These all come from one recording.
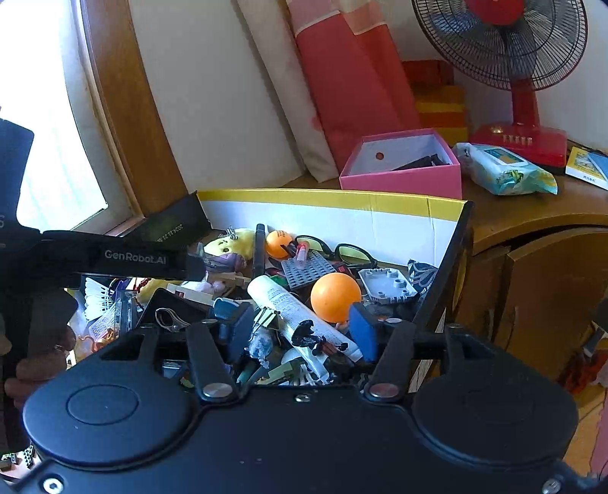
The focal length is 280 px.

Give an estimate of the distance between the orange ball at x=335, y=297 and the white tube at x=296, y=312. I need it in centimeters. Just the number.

3.5

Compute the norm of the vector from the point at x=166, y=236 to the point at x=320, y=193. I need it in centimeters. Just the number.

33.2

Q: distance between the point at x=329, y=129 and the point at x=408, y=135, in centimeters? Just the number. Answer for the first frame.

18.1

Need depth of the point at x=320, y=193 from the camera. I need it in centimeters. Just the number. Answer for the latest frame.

35.0

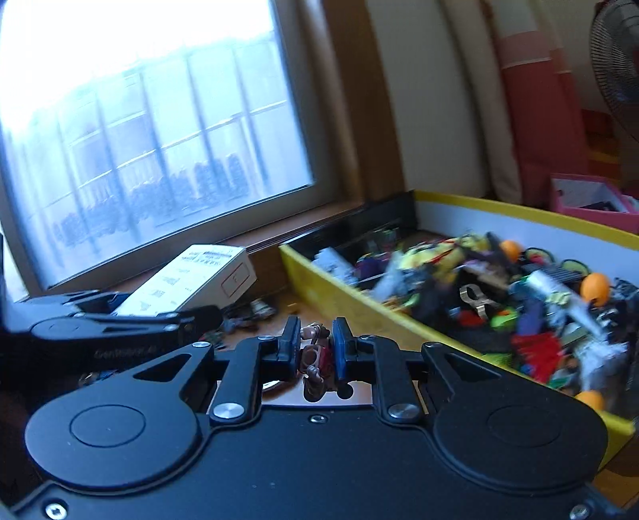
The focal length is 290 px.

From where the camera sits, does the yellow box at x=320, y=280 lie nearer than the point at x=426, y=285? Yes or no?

no

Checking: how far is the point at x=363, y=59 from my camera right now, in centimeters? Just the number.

47.9

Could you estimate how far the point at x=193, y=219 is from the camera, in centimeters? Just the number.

55.9

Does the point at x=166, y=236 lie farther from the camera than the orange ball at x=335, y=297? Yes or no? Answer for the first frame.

yes

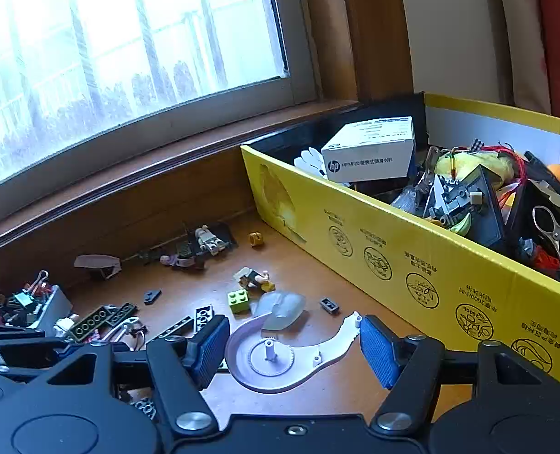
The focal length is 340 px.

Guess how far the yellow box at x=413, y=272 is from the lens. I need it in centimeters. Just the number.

19.4

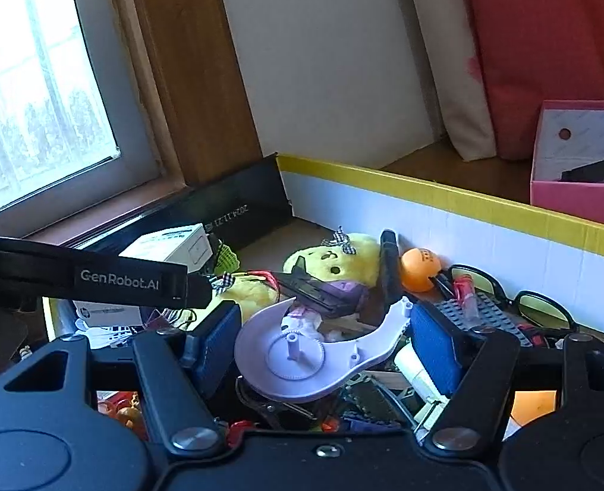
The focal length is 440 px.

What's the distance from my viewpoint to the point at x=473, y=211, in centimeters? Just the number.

34.7

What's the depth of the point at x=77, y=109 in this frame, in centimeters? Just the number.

51.8

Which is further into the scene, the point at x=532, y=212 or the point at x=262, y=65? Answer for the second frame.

point at x=262, y=65

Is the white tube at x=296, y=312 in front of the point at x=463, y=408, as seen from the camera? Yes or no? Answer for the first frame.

no

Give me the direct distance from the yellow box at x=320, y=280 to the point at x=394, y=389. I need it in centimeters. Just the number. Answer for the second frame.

31.3

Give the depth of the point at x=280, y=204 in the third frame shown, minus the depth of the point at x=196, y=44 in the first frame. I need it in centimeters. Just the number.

-17.1

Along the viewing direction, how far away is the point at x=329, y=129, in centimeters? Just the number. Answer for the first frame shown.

62.0

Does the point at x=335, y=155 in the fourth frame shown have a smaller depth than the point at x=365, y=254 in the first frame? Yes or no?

no

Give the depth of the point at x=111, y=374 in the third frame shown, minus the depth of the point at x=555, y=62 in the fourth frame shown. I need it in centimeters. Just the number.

-41.3

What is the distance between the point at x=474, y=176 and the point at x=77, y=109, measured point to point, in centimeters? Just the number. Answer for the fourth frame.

55.9

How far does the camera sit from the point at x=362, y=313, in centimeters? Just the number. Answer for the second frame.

31.1

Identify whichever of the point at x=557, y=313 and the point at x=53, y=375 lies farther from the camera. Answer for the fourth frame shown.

point at x=557, y=313

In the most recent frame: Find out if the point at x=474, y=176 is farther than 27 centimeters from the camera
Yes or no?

yes

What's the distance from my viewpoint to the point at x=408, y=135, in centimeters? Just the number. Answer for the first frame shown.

55.7

